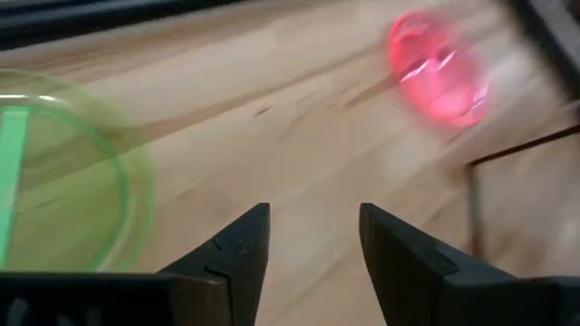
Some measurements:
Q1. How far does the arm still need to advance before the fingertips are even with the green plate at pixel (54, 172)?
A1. 7.7 cm.

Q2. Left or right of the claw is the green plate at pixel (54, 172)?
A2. Pretty sure it's left.

